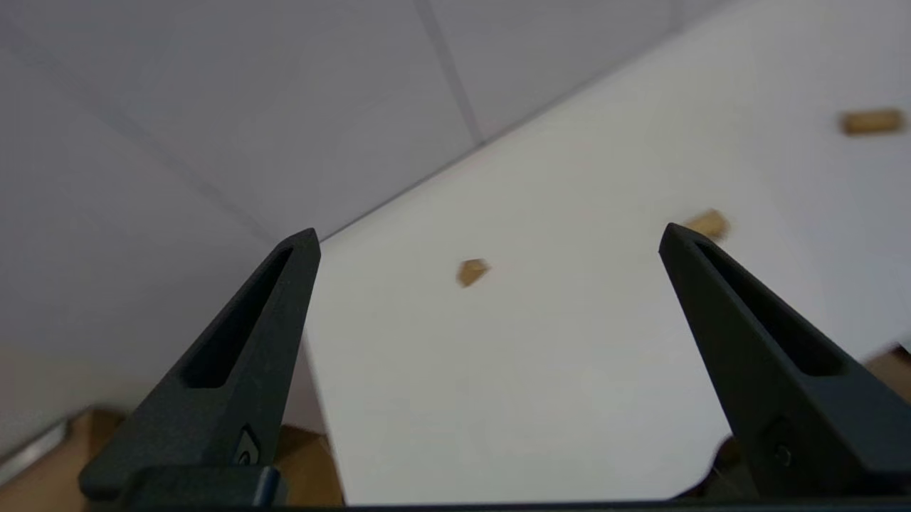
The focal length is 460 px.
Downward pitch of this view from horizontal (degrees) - 54 degrees
